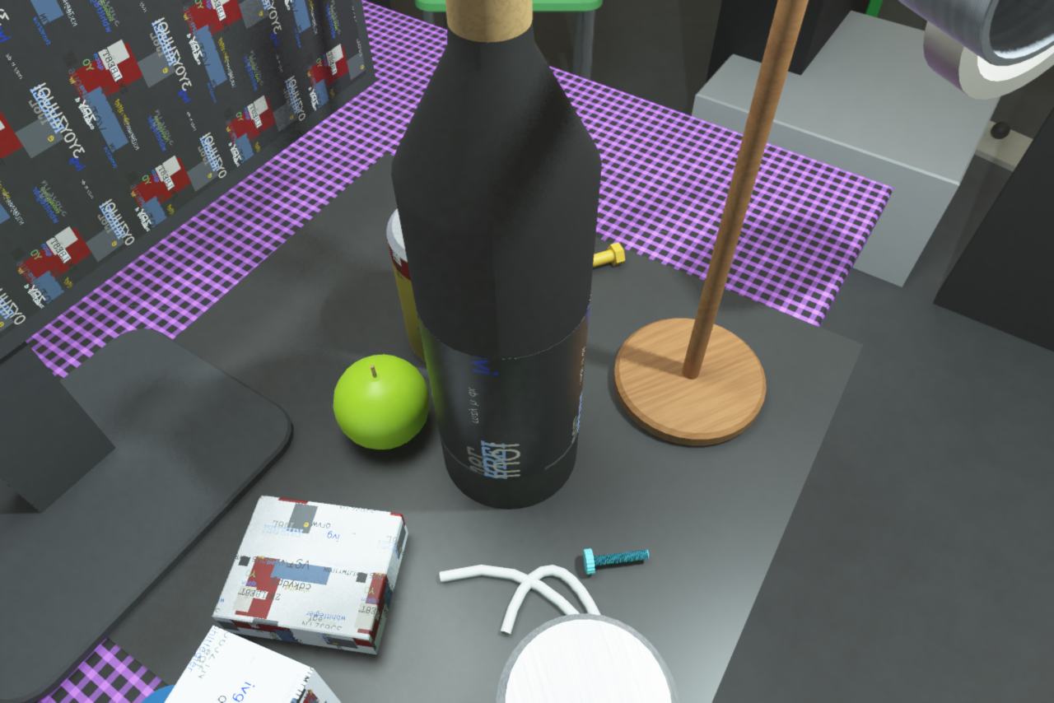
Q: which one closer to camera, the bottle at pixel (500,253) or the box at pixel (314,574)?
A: The bottle is closest.
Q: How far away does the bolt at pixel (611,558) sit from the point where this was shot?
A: It's roughly 44.2 centimeters from the lens.
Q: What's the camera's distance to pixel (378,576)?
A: The depth is 41.7 centimeters.
